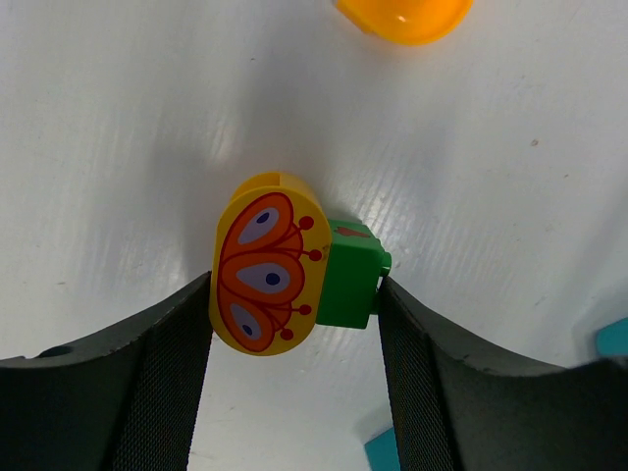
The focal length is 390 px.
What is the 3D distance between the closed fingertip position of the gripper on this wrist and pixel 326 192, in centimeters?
3.9

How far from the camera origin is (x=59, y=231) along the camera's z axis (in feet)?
0.493

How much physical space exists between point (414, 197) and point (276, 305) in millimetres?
75

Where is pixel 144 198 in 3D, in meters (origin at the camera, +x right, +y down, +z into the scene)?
(-0.066, -0.015, 0.150)

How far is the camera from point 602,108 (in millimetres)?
161

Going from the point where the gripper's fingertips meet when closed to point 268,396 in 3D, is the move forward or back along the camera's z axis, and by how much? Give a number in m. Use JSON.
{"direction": "forward", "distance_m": 0.035}

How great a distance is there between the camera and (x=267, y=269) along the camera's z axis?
13.0 centimetres

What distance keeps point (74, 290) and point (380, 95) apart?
0.484 feet

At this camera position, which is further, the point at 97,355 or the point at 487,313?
the point at 487,313

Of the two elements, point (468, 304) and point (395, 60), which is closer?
point (395, 60)

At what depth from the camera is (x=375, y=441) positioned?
0.648ft

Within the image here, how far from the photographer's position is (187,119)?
0.144 metres

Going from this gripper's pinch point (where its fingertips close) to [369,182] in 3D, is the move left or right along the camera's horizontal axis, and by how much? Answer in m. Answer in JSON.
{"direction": "right", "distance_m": 0.029}

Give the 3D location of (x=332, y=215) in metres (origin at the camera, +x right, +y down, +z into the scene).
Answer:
(0.008, -0.009, 0.161)

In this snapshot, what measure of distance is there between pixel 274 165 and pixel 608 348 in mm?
181

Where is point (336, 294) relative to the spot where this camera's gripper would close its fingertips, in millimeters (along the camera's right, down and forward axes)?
(14, 2, -15)

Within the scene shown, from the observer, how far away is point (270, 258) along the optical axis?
5.06 inches

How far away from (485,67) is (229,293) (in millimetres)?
131

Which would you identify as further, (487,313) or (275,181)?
(487,313)

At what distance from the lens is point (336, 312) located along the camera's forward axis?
0.137 m

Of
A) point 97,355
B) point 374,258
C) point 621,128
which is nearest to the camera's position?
point 97,355

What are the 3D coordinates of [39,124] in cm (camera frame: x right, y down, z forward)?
(-10.0, -4.2, 13.8)

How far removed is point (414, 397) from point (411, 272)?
8.5cm

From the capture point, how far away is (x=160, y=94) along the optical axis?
0.460 ft

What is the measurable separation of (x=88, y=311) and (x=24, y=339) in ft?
0.099

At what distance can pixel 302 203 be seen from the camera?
4.89 inches

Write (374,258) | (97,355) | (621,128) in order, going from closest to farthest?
(97,355)
(374,258)
(621,128)
